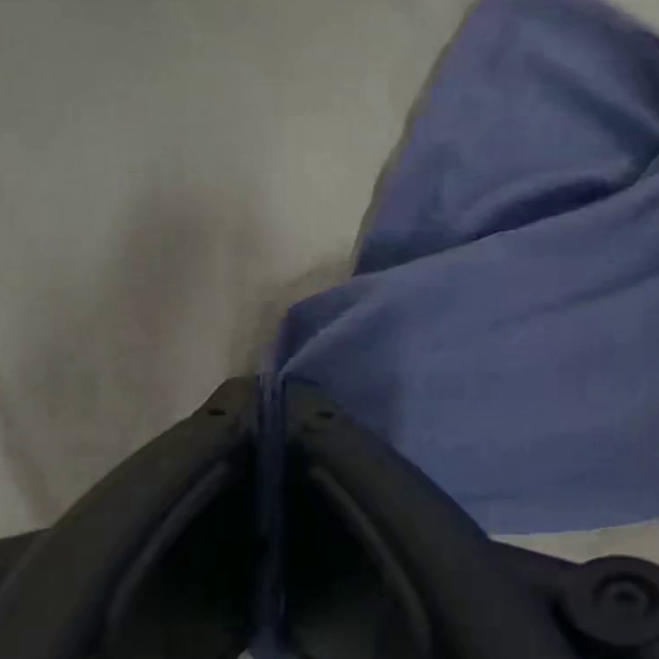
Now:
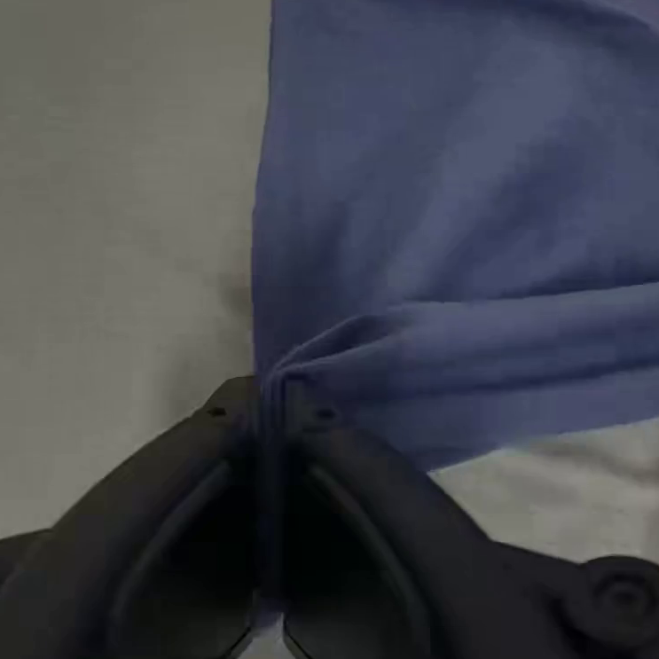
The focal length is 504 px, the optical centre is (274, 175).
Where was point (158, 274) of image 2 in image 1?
[229, 108]
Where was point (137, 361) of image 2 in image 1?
[201, 195]
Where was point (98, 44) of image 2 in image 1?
out of view
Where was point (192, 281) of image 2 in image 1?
[267, 122]
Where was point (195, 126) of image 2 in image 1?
out of view
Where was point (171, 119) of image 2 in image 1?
out of view
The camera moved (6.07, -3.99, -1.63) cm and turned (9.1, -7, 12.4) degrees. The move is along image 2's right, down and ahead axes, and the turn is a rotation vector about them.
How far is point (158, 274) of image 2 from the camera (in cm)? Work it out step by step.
Same point in image 1: (229, 108)
Lens distortion: small
With the camera's turn undone = (229, 108) rotated by (-9.1, 7, -12.4) degrees = (286, 192)
Parallax in x = 286 - 158 = 128 px
Pixels from centre = 286 - 274 = 12 px
Depth = (focal length × move right - pixels from centre × move ahead) / parallax = (504 × 6.07 - 12 × (-1.63)) / 128 = (3059.28 - (-19.56)) / 128 = 3078.84 / 128 = 24.1 cm
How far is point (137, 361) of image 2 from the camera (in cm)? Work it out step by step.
Same point in image 1: (201, 195)
Lens distortion: too large to triangulate
Depth by eye ≈ 20.5 cm
